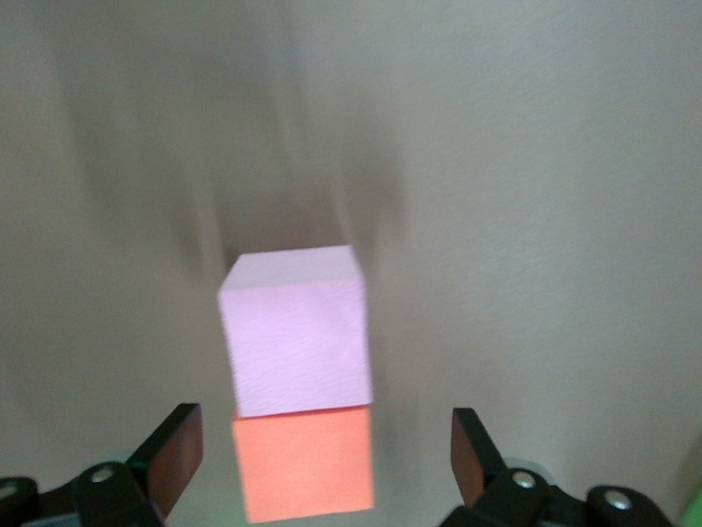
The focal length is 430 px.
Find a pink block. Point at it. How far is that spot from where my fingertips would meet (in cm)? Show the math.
Where the fingertips would meet: pixel (327, 429), depth ≈ 16.4 cm
Pink block: pixel (291, 304), depth ≈ 17.2 cm
Ahead = object depth - fingertip depth = 17.2 - 16.4 = 0.8 cm
Right of the fingertips ≈ -1.5 cm
Down from the fingertips ≈ -4.8 cm
Distance = √(ahead² + right² + down²) = √(0.8² + (-1.5)² + (-4.8)²) = 5.1 cm
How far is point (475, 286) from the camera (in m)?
0.232
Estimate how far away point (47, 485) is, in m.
0.294
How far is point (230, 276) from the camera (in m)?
0.189
